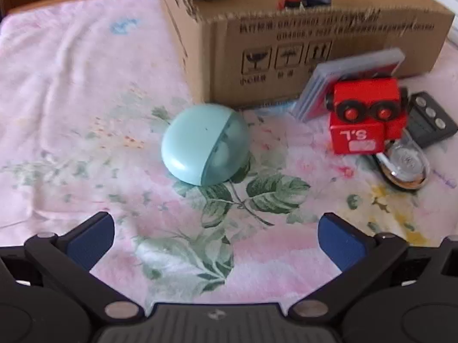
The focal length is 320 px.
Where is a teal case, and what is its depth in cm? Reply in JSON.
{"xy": [205, 150], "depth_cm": 18.2}
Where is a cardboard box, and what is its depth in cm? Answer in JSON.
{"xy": [328, 44], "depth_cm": 21.0}
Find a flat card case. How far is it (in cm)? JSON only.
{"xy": [325, 81], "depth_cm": 18.8}
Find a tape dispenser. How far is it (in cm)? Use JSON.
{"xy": [403, 163], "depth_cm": 19.4}
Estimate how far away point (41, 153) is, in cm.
19.8
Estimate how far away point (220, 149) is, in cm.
18.5
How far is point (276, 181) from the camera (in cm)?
19.4
